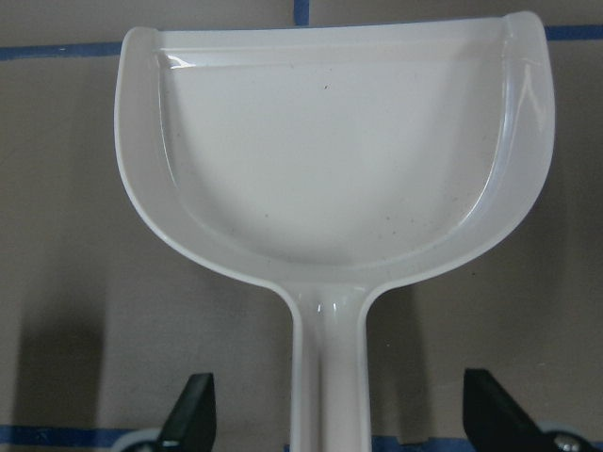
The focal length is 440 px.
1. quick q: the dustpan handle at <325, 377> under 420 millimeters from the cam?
Yes
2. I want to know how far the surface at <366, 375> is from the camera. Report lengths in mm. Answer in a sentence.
The surface at <366, 375> sits about 201 millimeters away.
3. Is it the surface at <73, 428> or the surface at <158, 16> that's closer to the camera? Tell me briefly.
Going with the surface at <73, 428>.
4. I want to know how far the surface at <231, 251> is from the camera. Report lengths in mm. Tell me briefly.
Somewhere near 235 millimeters.
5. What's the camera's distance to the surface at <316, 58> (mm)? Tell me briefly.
Roughly 247 millimeters from the viewpoint.
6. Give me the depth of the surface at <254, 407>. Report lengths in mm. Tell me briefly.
Around 224 millimeters.
